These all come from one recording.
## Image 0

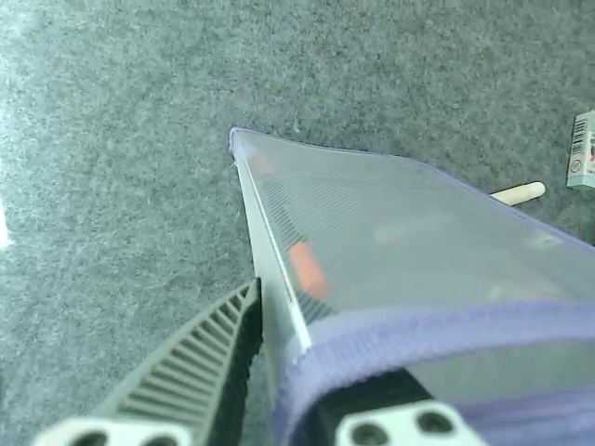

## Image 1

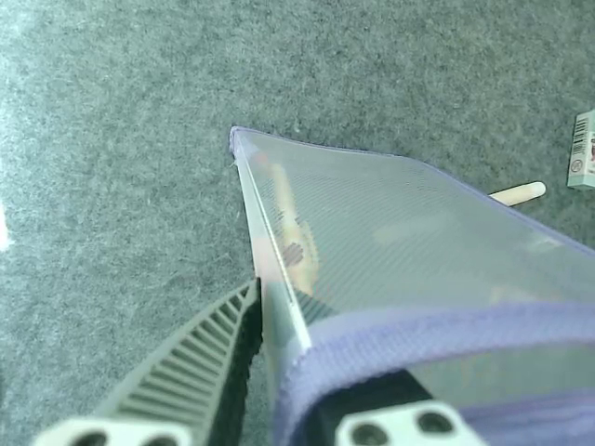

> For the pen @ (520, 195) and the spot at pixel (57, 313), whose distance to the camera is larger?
Of the pen @ (520, 195) and the spot at pixel (57, 313), the camera is farther from the pen @ (520, 195).
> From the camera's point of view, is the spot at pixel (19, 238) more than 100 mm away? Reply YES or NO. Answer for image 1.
YES
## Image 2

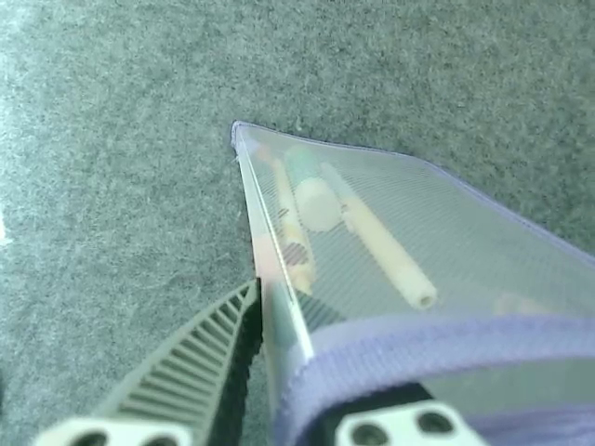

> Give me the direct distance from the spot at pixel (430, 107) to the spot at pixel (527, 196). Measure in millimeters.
The direct distance between the spot at pixel (430, 107) and the spot at pixel (527, 196) works out to 92 mm.
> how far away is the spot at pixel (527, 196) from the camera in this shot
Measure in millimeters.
In this image, the depth of the spot at pixel (527, 196) is roughly 280 mm.
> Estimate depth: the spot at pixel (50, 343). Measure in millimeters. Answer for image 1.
Seen from the camera, the spot at pixel (50, 343) lies at a depth of 240 mm.
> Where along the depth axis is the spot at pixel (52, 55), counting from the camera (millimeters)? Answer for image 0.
The camera's distance to the spot at pixel (52, 55) comes out to 219 mm.
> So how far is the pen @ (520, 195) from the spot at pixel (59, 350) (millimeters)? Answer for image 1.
Going straight from the pen @ (520, 195) to the spot at pixel (59, 350) covers 297 mm.
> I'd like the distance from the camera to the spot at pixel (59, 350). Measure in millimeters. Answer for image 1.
The range from the camera to the spot at pixel (59, 350) is 241 mm.
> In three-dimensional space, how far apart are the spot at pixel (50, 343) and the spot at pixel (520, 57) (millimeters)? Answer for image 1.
The distance from the spot at pixel (50, 343) to the spot at pixel (520, 57) is 330 mm.
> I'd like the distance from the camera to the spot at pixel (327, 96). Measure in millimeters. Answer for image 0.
The depth of the spot at pixel (327, 96) is 248 mm.
